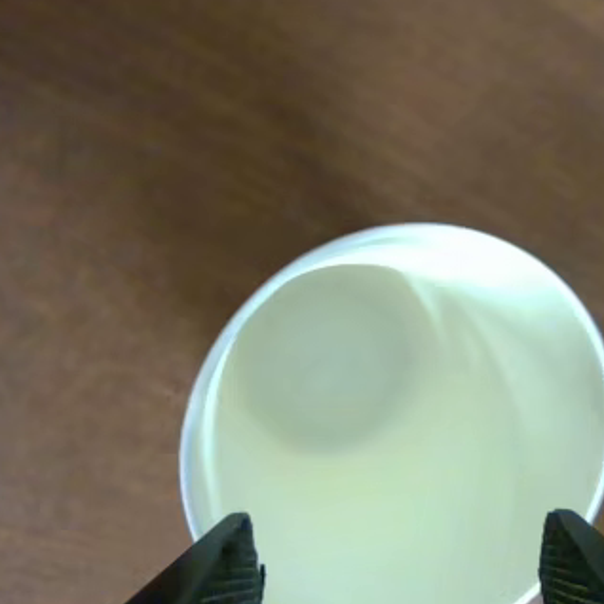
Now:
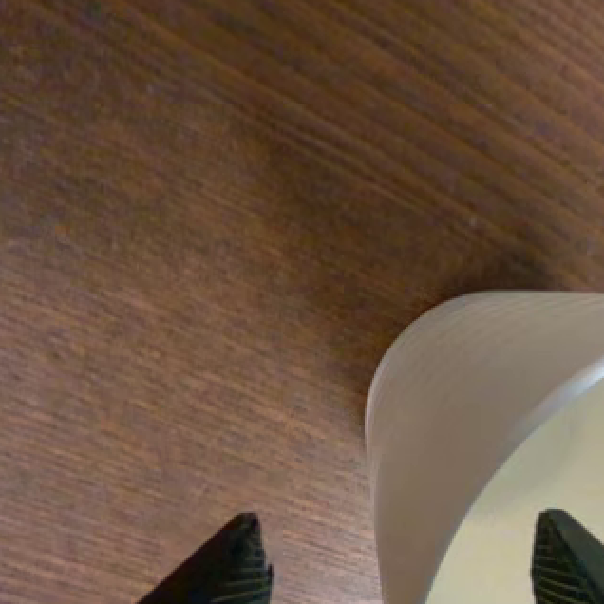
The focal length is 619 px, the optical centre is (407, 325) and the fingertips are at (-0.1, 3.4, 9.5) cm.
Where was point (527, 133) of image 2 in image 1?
[352, 159]
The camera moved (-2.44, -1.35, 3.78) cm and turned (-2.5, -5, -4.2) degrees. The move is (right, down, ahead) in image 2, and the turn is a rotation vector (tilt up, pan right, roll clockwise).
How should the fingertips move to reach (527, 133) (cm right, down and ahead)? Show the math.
Match in image 1: (352, 159)
Lens distortion: small
With the camera's turn undone = (352, 159) rotated by (2.5, 5, 4.2) degrees = (419, 129)
Shift in x = 419 − 527 = -108 px
Pixels from centre = 419 − 407 = 12 px
Depth = (focal length × move right − pixels from centre × move ahead) / shift = (619 × (-2.44) − 12 × 3.78) / (-108) = (-1510.36 − 45.36) / (-108) = -1555.72 / (-108) = 14.4 cm
Right of the camera = (x − centre x) × depth / focal length = (527 − 407) × 14.4 / 619 = 2.8 cm
Down from the camera = (y − centre y) × depth / focal length = (133 − 325) × 14.4 / 619 = -4.5 cm
From the fingertips = (right, down, depth) − fingertips = (2.8, -4.5, 14.4) − (-0.1, 3.4, 9.5) = (2.9, -7.9, 4.9) cm
Between the fingers? no
